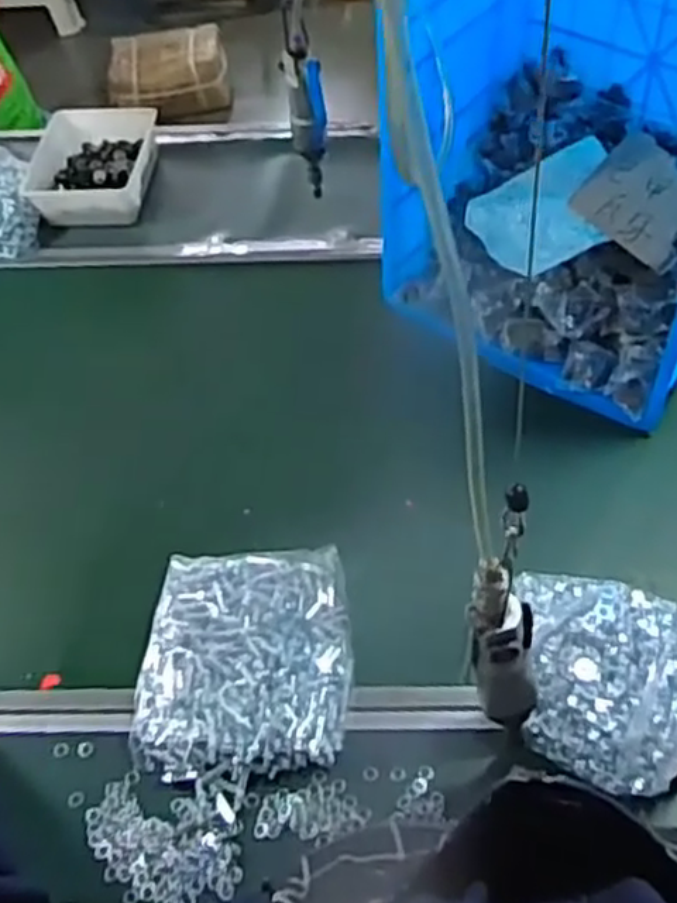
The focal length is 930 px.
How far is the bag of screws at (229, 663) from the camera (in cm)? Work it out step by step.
Opposite edges: (268, 552), (269, 777)
Physical size ≈ 21.6 cm
Size in the image = √((269 - 268)² + (777 - 552)²) = 225 px
Distance = focal length × physical size / size in the image = 930 × 21.6 / 225 = 89.3 cm
